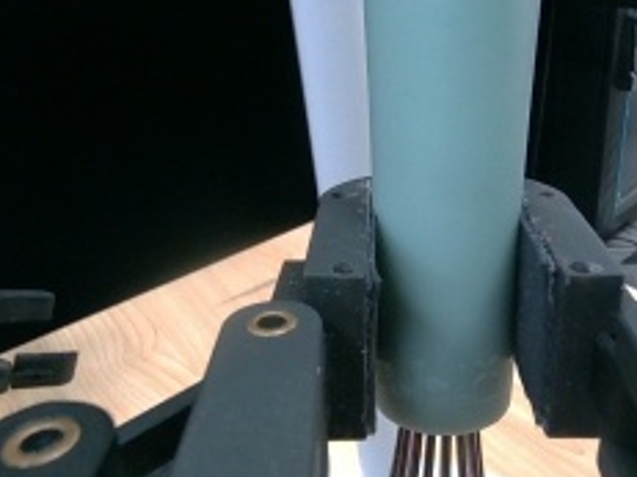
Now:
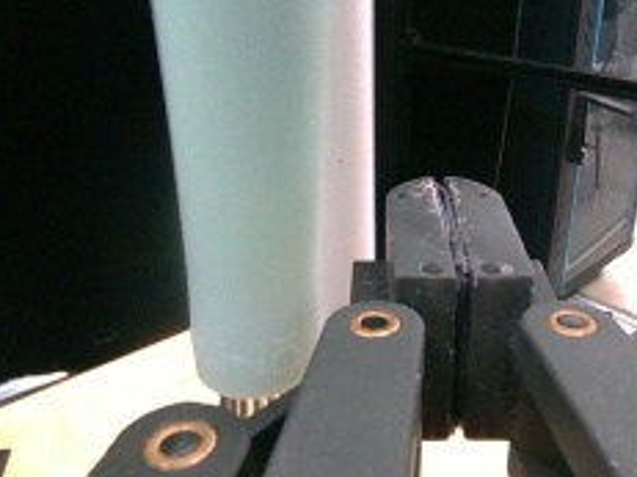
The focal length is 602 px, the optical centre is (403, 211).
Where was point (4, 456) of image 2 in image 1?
[72, 358]
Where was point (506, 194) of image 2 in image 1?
[552, 127]
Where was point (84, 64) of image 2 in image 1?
[124, 14]
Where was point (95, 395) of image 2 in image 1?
[152, 313]
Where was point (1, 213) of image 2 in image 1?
[61, 164]
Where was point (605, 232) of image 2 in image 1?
out of view
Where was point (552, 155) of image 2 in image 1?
[599, 82]
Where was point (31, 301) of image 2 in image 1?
[96, 248]
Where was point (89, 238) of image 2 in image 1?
[144, 186]
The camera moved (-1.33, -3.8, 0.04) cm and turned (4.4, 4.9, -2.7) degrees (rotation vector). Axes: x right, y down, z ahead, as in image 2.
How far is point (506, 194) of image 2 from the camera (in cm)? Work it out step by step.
Match in image 1: (552, 127)
Lens distortion: small
Corrected for the turn = (552, 127) rotated by (-4.4, -4.9, 2.7) degrees = (500, 180)
Disparity in y = 180 − 194 = -14 px
Pixels from centre = 180 − 211 = -31 px
Depth = (focal length × move down − pixels from centre × move ahead) ÷ disparity = (602 × (-3.8) − (-31) × 0.04) ÷ (-14) = (-2287.6 − (-1.24)) ÷ (-14) = -2286.36 ÷ (-14) = 163.3 cm
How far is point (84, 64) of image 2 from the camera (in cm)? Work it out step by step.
Match in image 1: (124, 14)
Lens distortion: small
Corrected for the turn = (124, 14) rotated by (-4.4, -4.9, 2.7) degrees = (75, 42)
Disparity in y = 42 − 64 = -22 px
Pixels from centre = 42 − 211 = -169 px
Depth = (focal length × move down − pixels from centre × move ahead) ÷ disparity = (602 × (-3.8) − (-169) × 0.04) ÷ (-22) = (-2287.6 − (-6.76)) ÷ (-22) = -2280.84 ÷ (-22) = 103.7 cm
